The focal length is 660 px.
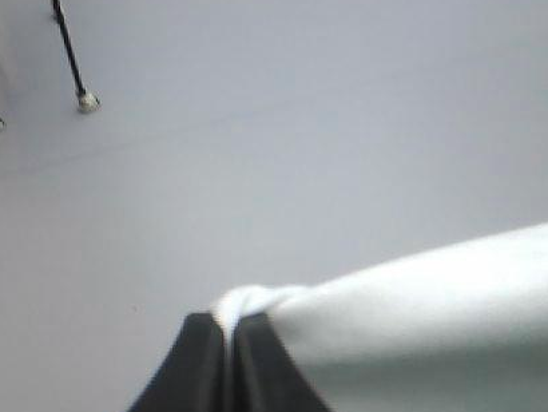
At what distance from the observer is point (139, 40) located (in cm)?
293.5

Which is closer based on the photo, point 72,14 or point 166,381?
point 166,381

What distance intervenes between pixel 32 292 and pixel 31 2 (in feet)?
7.152

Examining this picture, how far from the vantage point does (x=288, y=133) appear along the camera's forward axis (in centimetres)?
226.7

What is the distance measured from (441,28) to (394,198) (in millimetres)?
1121

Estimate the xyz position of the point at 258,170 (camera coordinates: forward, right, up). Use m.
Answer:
(2.115, -0.050, 0.114)

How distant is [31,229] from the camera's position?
2.000 m

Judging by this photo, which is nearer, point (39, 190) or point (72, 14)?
point (39, 190)

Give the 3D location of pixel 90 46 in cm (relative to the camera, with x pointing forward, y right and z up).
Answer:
(294.9, -83.8, 73.0)

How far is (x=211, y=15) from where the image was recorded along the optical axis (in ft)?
10.048

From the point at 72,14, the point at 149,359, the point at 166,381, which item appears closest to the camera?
the point at 166,381

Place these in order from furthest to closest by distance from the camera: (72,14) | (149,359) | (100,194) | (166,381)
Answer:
(72,14), (100,194), (149,359), (166,381)

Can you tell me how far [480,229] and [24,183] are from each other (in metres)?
1.445

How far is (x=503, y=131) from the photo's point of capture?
2165 mm

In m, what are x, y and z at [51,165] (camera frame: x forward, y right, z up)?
(2.261, -0.777, 0.142)

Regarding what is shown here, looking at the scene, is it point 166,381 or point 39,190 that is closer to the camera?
point 166,381

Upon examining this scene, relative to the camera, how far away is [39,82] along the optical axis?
274.1 cm

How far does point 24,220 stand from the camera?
6.691 feet

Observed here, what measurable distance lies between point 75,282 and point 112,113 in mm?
893

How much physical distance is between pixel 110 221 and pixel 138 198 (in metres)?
0.124

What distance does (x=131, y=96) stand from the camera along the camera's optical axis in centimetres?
256.1

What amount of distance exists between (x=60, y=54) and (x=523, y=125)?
1948 millimetres

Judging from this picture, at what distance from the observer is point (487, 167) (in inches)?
79.97
